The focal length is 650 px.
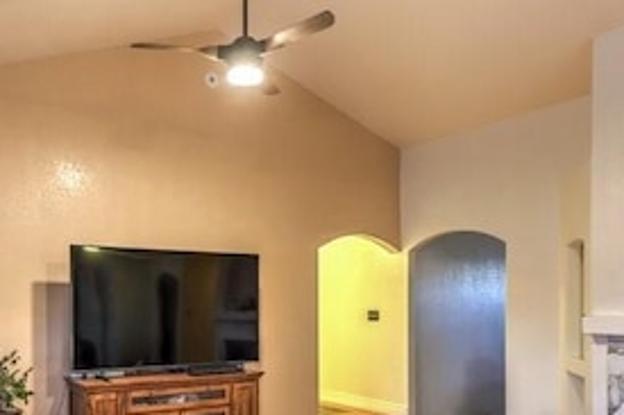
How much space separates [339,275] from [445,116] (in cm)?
234

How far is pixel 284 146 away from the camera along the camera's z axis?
235 inches

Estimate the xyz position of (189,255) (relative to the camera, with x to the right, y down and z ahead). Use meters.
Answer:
(-0.94, 0.37, 4.83)

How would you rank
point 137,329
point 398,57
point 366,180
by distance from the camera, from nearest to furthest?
point 137,329 < point 398,57 < point 366,180

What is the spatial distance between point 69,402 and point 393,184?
380 cm

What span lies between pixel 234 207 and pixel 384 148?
187 centimetres

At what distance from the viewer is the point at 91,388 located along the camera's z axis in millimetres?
4076

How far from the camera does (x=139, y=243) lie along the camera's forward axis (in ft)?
16.3

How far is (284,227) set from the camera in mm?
5853

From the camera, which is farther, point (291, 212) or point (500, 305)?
point (500, 305)

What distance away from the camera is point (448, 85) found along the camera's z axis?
18.5 feet

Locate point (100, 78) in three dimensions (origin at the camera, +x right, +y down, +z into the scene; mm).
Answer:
(-1633, -970, 5001)

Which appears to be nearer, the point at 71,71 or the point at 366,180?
the point at 71,71

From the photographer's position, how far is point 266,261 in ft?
18.7

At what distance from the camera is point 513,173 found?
230 inches

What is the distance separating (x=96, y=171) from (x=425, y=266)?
3556 millimetres

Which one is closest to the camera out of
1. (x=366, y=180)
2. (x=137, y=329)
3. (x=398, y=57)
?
(x=137, y=329)

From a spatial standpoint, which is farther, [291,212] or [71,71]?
[291,212]

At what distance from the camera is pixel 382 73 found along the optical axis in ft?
18.6

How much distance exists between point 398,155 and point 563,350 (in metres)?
2.49

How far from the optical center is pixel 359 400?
23.2ft

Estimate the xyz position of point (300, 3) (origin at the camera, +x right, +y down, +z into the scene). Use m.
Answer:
(-0.11, -1.38, 4.78)

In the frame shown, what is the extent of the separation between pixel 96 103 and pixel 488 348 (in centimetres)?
499
